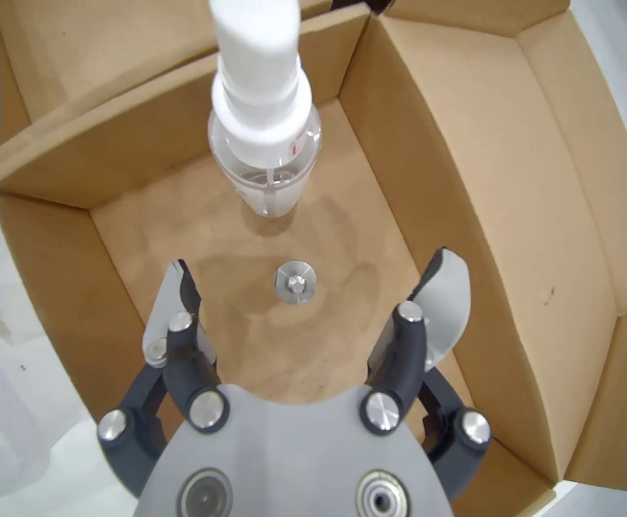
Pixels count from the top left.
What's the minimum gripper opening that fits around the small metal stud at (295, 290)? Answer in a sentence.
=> A gripper closing on the small metal stud at (295, 290) needs an opening of about 0.031 meters.
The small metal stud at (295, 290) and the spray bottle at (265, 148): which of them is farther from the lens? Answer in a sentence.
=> Of the two, the small metal stud at (295, 290) and the spray bottle at (265, 148), the farther is the small metal stud.
